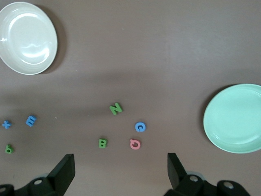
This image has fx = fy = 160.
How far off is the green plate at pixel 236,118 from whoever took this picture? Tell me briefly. Roughly 444 mm from the viewpoint.
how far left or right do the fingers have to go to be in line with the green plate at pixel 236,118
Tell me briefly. It's 312 mm right.
